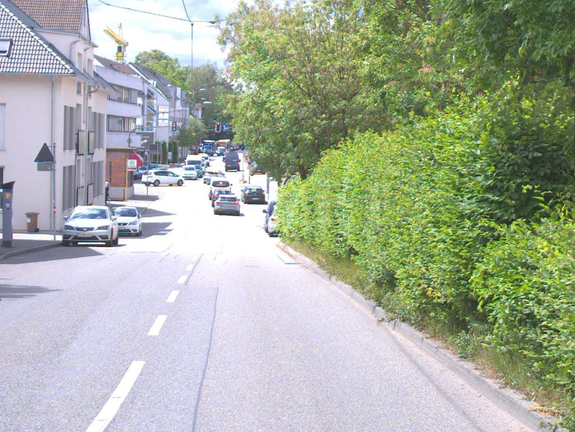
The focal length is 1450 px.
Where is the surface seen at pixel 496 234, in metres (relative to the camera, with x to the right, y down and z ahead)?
(1.93, 0.16, 13.42)

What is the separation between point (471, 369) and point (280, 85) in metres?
36.5

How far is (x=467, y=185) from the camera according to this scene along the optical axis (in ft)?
47.4

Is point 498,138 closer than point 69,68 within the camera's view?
Yes

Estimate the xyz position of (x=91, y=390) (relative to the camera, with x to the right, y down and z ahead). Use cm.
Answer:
(-154, 136, 1142)

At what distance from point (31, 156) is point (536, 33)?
57.9m

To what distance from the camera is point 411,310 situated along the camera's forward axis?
59.7 feet

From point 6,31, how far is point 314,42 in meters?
30.8

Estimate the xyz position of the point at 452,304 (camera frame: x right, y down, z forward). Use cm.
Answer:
(185, 98, 1620)

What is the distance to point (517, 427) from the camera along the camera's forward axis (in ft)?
33.4

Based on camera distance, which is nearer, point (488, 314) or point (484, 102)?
point (488, 314)

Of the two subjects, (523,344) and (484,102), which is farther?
(484,102)

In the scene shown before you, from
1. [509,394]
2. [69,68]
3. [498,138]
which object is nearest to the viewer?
[509,394]

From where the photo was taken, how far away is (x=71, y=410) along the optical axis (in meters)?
10.3

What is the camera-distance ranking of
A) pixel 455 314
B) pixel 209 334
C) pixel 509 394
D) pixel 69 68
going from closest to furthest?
1. pixel 509 394
2. pixel 455 314
3. pixel 209 334
4. pixel 69 68

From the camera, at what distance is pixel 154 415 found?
10.2 m

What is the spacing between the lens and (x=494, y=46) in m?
12.5

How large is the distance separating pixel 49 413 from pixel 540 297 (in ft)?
12.7

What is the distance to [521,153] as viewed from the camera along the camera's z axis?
1344 centimetres

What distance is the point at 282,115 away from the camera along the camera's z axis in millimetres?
55400

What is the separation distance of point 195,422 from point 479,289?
464cm

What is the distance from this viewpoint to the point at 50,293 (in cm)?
2268

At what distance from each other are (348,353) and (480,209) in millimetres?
2235
